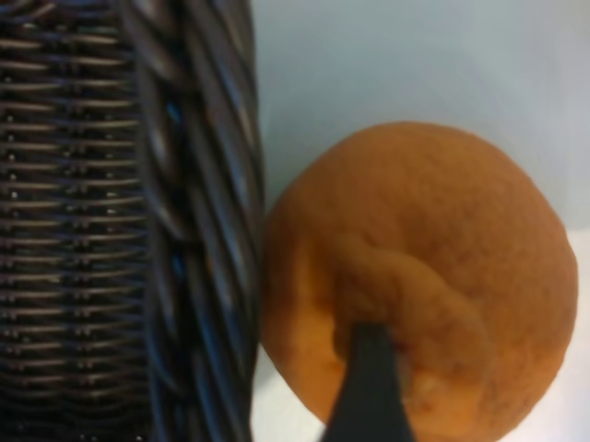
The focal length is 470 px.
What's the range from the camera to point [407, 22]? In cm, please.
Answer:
Roughly 13.5 centimetres.
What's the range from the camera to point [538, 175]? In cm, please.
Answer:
Roughly 13.8 centimetres.
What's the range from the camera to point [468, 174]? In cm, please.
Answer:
Roughly 11.1 centimetres.
